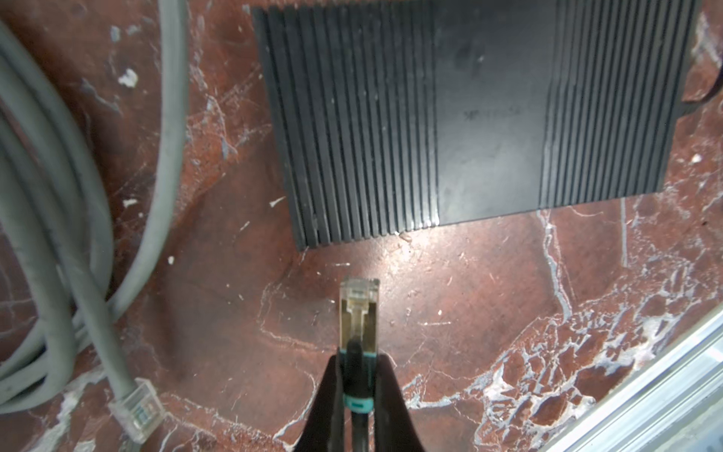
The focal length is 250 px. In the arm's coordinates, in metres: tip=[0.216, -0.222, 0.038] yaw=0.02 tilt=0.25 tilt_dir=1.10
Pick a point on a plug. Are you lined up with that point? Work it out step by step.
Plug: at (359, 303)
Spot straight below the gripper: (357, 372)
Offset right in the picture ≈ 0.000 m
Offset up in the picture ≈ 0.029 m
Picture right, in the arm's axes = (cos(yaw), sin(yaw)) = (cos(0.02), sin(0.02)) = (1.000, 0.020)
Picture up, in the arm's axes = (-sin(yaw), cos(yaw)) = (-0.020, 1.000)
Move = offset right × picture right + offset up × picture up = 0.000 × (1.000, 0.020) + 0.029 × (-0.020, 1.000) = (-0.001, 0.029) m
New position = tip + move = (0.216, -0.222) + (-0.001, 0.029) = (0.215, -0.193) m
Length of the move = √((-0.001)² + 0.029²) = 0.029 m
Lined up (within 0.02 m)? 0.029 ≥ 0.02, so no
